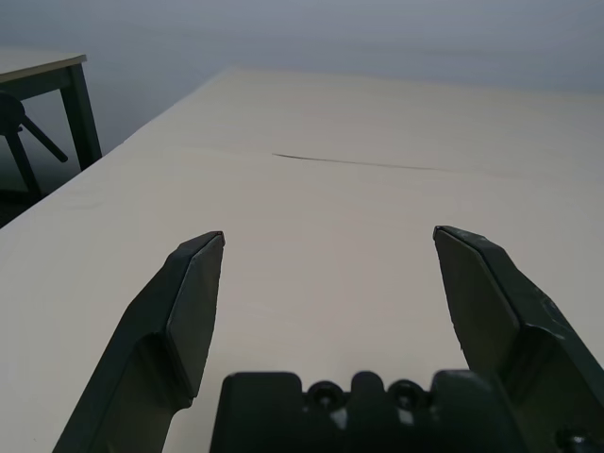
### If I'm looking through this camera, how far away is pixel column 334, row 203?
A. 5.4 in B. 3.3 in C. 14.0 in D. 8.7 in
C.

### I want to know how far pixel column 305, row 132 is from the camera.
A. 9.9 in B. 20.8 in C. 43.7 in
B.

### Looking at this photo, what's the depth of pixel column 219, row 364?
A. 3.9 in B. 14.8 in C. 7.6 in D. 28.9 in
C.

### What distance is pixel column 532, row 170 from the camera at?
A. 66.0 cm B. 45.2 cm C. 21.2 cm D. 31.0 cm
B.

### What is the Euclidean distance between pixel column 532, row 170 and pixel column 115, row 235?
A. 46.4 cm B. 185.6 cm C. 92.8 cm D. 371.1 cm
A.

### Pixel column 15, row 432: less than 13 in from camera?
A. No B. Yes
B.

